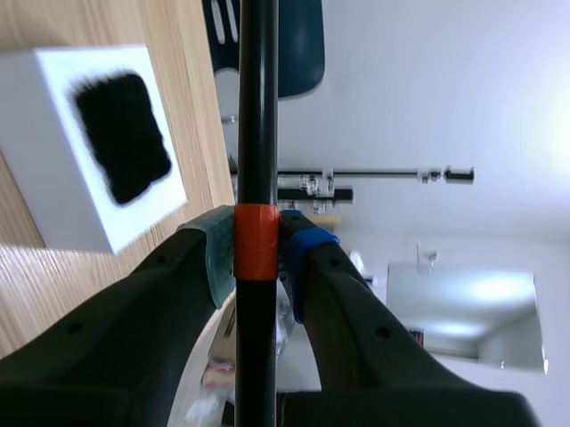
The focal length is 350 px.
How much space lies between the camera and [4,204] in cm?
27.5

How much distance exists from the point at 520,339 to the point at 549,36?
188.1 cm

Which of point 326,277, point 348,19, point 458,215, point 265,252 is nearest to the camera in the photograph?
point 326,277

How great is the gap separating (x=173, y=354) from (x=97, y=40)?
384 millimetres

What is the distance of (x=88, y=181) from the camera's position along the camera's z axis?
25.7 centimetres

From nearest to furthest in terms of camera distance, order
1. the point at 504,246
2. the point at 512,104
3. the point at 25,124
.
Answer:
the point at 25,124 < the point at 512,104 < the point at 504,246

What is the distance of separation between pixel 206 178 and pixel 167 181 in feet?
0.708

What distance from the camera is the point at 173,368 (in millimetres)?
77

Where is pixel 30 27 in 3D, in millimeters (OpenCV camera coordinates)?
(-219, -156, 290)

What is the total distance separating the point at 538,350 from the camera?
2158 mm

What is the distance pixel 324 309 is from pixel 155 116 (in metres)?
0.286

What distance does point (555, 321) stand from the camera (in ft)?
7.151

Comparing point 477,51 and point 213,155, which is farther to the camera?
point 477,51

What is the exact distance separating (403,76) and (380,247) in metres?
1.381

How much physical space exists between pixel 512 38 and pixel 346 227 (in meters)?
1.504

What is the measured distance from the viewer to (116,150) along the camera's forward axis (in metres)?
0.272

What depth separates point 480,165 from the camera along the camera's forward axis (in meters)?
1.823

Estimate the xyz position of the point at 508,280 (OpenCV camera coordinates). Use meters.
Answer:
(1.485, 0.470, 2.346)

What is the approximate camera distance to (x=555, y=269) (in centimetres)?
230.3

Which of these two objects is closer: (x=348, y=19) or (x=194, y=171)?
(x=194, y=171)

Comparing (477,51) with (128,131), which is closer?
(128,131)

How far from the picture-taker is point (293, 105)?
1661 mm

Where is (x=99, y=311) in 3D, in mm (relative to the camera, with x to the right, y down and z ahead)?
(-35, 18, 63)
